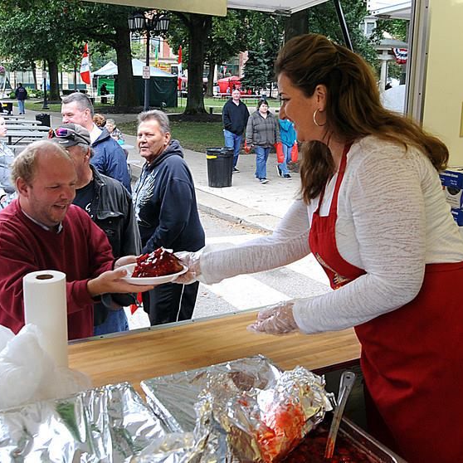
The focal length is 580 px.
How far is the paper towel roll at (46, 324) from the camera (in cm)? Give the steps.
Edge pixels: (53, 270), (57, 364)
Actual size: about 24.7 cm
Apparent size = sqrt((57 - 53)^2 + (364 - 270)^2) = 94 px
Distance from the camera = focal length * actual size / apparent size = 580 * 24.7 / 94 = 152.4 cm
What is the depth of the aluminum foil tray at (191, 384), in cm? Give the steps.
Edge pixels: (147, 402), (280, 372)
Actual size: about 36.3 cm
Apparent size = sqrt((280 - 147)^2 + (402 - 372)^2) = 136 px
Distance from the camera = focal length * actual size / apparent size = 580 * 36.3 / 136 = 154.8 cm
